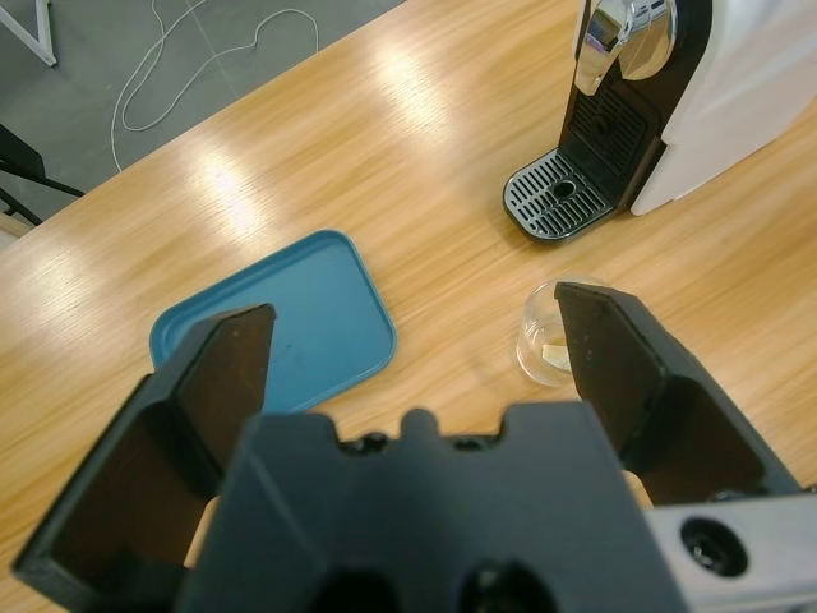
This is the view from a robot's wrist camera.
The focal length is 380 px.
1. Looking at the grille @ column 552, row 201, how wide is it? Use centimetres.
approximately 7.4 cm
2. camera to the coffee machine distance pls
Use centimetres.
approximately 21.5 cm
